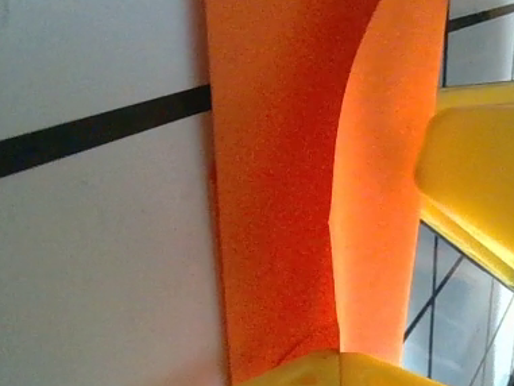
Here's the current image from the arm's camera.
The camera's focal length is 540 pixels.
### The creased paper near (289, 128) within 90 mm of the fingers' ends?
Yep

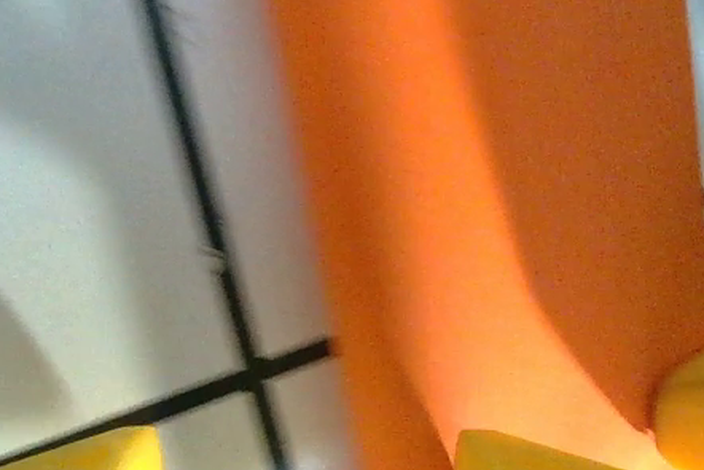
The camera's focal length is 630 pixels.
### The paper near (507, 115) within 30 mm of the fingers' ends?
Nope

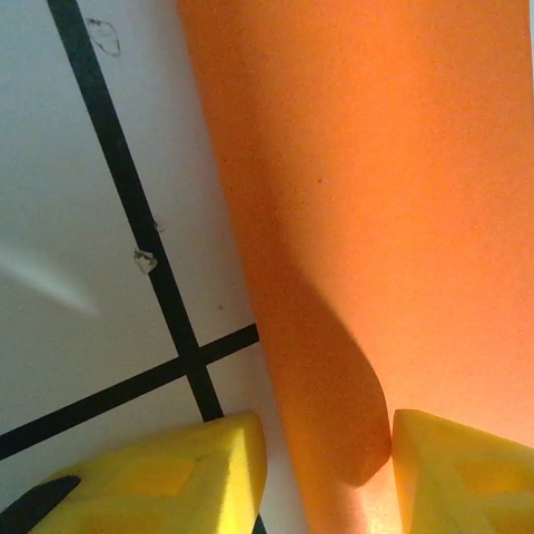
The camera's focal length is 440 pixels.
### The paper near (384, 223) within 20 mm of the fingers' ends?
Nope

